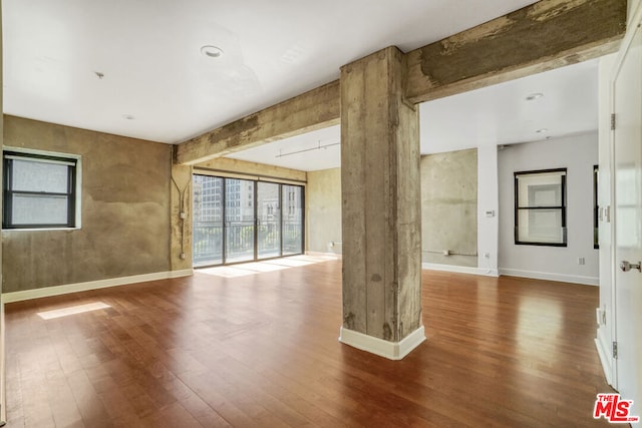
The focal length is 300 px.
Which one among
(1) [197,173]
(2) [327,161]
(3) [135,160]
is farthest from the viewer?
(2) [327,161]

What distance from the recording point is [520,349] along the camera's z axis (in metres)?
2.78

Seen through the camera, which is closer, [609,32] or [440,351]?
[609,32]

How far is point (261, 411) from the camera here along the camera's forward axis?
1903mm

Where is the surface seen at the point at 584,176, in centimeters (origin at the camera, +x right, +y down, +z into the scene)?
(492, -69, 552)

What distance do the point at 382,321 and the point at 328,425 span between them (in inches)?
41.8

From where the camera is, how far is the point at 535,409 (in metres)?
1.91

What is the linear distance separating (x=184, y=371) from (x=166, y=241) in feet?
14.3

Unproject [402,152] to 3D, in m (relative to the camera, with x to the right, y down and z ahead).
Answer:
(0.75, -0.56, 2.70)

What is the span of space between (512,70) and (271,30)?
6.30ft

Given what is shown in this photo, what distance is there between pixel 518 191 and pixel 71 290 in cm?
864

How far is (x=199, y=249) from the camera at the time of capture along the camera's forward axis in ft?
24.2

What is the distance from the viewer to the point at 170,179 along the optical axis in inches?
244

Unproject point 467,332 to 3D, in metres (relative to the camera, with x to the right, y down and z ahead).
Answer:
(1.59, 1.28, 3.18)

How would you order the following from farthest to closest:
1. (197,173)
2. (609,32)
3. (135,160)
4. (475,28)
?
(197,173), (135,160), (475,28), (609,32)

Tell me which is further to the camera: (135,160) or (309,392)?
(135,160)

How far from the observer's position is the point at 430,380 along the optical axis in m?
2.26

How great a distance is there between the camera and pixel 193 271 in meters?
6.72

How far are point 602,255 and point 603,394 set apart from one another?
1.30 m

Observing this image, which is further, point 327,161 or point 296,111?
point 327,161

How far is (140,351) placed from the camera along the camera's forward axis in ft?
9.04

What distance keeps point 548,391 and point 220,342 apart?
9.07 feet

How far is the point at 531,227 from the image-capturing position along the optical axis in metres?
6.11
